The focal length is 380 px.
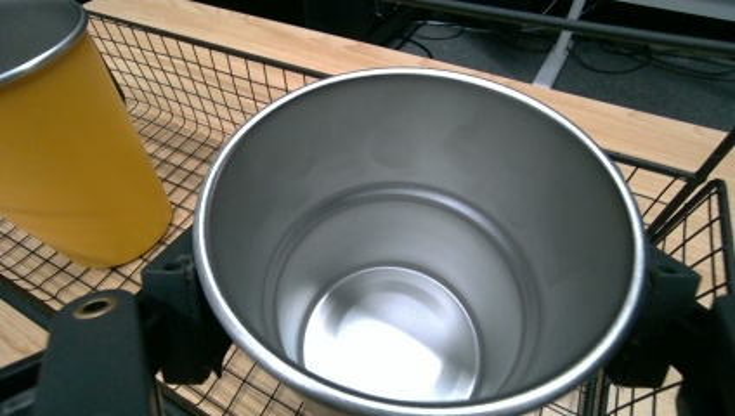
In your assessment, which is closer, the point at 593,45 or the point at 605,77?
the point at 605,77

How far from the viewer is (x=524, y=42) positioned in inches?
62.10

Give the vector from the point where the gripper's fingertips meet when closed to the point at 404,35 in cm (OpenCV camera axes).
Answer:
(15.7, -75.8, 152.8)

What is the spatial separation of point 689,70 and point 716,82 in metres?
0.100

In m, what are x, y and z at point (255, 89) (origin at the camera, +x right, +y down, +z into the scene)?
(-0.093, -0.099, 0.314)

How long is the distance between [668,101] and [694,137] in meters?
1.354

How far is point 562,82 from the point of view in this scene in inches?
54.24

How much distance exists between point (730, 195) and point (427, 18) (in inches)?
68.86

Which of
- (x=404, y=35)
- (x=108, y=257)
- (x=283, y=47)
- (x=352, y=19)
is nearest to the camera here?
(x=108, y=257)

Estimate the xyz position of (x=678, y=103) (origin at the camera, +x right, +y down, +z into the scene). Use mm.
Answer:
(1071, -359, 1284)

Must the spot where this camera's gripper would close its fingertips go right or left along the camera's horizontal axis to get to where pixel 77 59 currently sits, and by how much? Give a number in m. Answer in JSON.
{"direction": "left", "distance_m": 0.118}

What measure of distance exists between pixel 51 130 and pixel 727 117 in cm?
172.3

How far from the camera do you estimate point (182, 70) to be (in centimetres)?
33.6

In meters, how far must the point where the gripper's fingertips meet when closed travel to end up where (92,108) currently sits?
0.135

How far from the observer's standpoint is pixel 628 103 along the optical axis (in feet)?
4.232

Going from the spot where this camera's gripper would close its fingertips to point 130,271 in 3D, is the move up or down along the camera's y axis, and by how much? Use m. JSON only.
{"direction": "down", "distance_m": 0.028}

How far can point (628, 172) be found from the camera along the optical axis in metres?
0.242

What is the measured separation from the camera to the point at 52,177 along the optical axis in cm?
15.0

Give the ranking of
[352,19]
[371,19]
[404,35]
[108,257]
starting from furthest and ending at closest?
1. [404,35]
2. [371,19]
3. [352,19]
4. [108,257]

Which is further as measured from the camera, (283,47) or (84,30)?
(283,47)

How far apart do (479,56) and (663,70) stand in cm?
68.2

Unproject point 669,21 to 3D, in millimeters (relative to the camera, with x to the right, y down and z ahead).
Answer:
(1234, -758, 1525)

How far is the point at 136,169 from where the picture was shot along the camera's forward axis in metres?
0.183

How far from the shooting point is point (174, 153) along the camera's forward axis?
0.265 meters

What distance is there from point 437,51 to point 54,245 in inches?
62.61

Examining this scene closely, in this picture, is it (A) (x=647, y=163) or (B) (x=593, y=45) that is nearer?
(A) (x=647, y=163)

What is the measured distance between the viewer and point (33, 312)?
10.2 centimetres
